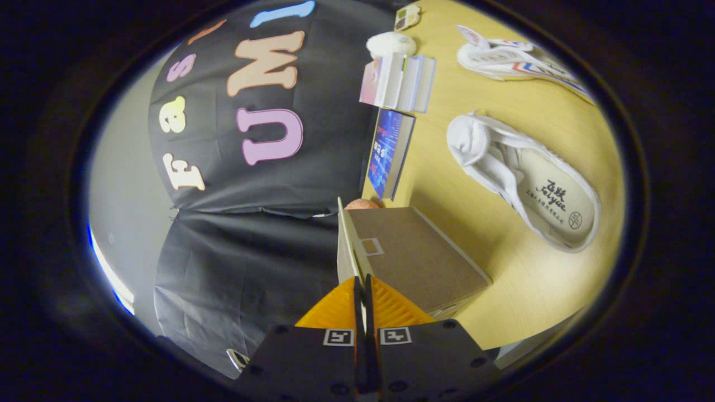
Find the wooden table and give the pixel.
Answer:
(519,279)

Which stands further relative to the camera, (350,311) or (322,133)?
(322,133)

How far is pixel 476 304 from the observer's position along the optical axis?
216mm

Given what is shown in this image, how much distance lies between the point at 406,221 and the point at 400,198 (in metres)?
0.159

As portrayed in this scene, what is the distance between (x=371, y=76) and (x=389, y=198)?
1.322ft

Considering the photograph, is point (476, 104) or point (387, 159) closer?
point (476, 104)

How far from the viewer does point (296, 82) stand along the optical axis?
1.711ft

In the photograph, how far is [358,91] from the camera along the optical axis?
604mm

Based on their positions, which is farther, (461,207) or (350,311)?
(461,207)

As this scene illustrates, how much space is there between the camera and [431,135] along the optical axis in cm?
32.7

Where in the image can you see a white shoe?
[525, 178]

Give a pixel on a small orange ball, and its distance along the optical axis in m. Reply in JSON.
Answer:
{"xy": [362, 204], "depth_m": 0.584}

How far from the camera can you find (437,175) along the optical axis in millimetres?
327

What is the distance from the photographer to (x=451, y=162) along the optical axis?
0.938 feet

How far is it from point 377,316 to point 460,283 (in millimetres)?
151

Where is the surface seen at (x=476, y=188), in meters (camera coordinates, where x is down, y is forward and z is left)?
(-0.034, 0.240, -0.175)

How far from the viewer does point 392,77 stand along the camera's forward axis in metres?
0.277

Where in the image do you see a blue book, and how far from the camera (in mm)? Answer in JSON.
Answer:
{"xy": [388, 153], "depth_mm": 451}

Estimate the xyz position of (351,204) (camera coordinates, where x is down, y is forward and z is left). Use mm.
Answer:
(-16, 638, 37)

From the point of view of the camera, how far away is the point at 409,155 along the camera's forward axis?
0.412 metres

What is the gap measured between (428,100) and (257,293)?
908 millimetres

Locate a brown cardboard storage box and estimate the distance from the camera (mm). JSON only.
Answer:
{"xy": [416, 259], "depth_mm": 223}
